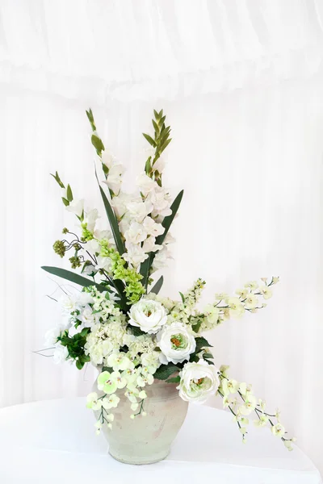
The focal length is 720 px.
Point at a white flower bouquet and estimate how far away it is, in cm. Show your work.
Pixel: (137, 303)
Opposite edges: (86, 112), (244, 439)
Size in pixels = √((244 − 86)² + (439 − 112)²) = 363 px
Real size ≈ 103.2 cm
Depth = focal length × real size ÷ size in pixels = 720 × 103.2 ÷ 363 = 204.7 cm
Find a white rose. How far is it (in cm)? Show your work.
Pixel: (198, 381)
Opposite edges: (184, 399), (211, 365)
Size in pixels = √((211 − 184)² + (399 − 365)²) = 43 px
Real size ≈ 11.8 cm
Depth = focal length × real size ÷ size in pixels = 720 × 11.8 ÷ 43 = 197.6 cm
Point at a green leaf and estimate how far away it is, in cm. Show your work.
Pixel: (161, 238)
Opposite edges: (142, 283), (182, 189)
Size in pixels = √((182 − 142)² + (283 − 189)²) = 102 px
Real size ≈ 30.6 cm
Depth = focal length × real size ÷ size in pixels = 720 × 30.6 ÷ 102 = 216.0 cm
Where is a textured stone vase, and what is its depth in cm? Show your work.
Pixel: (146, 427)
Opposite edges: (114, 457), (178, 390)
Size in pixels = √((178 − 114)² + (457 − 390)²) = 93 px
Real size ≈ 26.1 cm
Depth = focal length × real size ÷ size in pixels = 720 × 26.1 ÷ 93 = 202.1 cm
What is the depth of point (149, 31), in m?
2.695
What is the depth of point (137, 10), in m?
2.561
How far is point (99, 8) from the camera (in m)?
2.557
